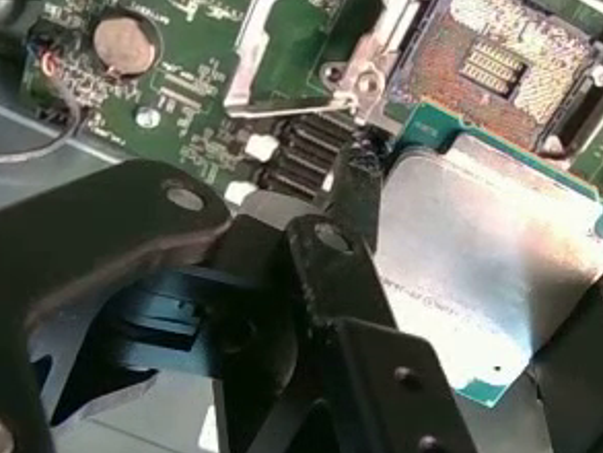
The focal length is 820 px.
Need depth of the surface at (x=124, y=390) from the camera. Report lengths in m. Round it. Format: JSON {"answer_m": 0.11}
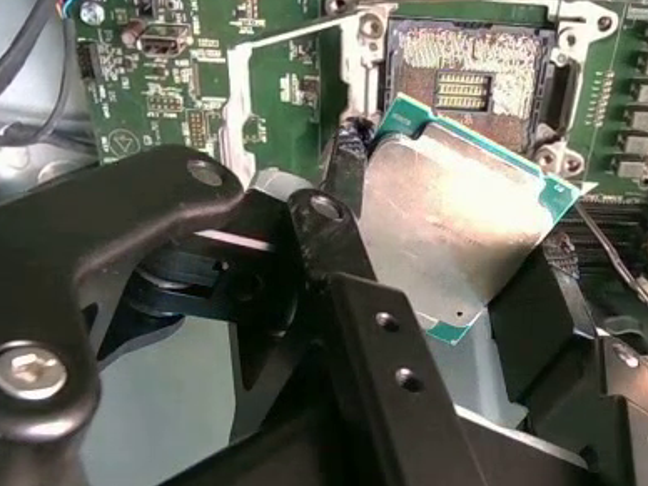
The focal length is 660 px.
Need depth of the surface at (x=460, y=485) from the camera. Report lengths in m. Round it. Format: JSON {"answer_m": 0.07}
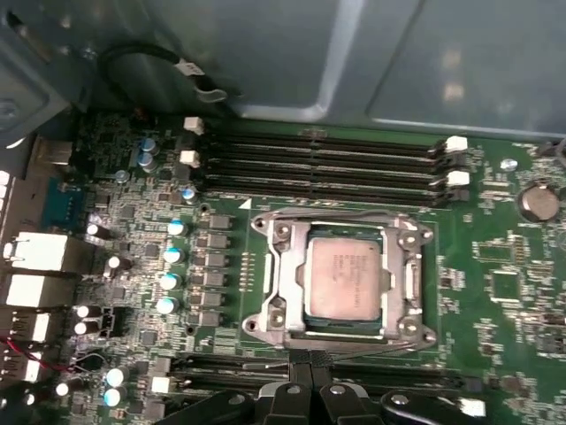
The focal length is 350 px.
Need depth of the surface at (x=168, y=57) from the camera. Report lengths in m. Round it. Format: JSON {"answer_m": 0.16}
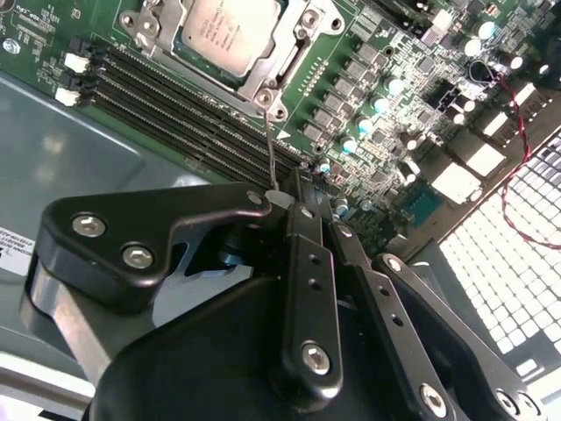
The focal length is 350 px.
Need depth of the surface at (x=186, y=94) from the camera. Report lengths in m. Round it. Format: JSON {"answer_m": 0.20}
